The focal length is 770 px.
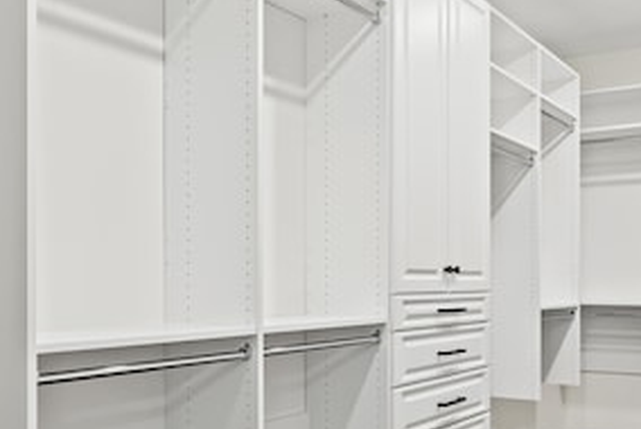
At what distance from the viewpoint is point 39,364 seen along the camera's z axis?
177cm

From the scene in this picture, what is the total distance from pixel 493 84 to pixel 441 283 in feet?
4.72

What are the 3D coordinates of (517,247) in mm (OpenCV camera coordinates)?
(1041, 171, 3939)

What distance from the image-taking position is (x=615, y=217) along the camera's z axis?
4949mm

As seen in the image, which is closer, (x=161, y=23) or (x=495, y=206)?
(x=161, y=23)

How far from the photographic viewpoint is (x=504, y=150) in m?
3.86

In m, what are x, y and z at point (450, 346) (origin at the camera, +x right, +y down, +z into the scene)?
(0.51, 0.52, 2.96)

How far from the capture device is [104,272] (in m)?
2.17

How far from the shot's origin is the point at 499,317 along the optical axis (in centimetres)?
394

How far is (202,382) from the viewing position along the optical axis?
218 centimetres

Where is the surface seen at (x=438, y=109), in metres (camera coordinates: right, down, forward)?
(0.46, -0.40, 2.96)

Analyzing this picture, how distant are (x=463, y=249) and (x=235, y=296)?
1.24m

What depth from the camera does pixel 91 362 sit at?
186cm

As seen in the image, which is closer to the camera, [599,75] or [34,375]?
[34,375]

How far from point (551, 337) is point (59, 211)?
10.7 feet

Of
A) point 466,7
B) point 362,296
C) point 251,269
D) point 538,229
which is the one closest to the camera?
point 251,269

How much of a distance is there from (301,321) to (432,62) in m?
1.20

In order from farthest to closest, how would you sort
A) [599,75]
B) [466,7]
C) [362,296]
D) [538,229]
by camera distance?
[599,75] > [538,229] > [466,7] > [362,296]

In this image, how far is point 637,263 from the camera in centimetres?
482

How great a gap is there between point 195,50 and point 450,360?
4.89 ft

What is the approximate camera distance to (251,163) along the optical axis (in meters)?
2.13

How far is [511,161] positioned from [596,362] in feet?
5.89

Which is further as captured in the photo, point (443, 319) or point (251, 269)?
point (443, 319)
